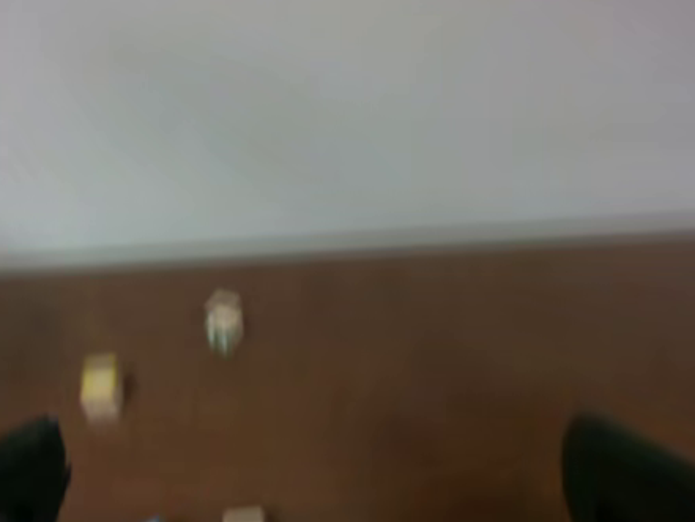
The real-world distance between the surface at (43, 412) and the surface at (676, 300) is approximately 26 inches.
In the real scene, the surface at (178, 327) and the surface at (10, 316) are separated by 8 inches, point to point.
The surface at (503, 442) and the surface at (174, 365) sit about 13 inches from each other.
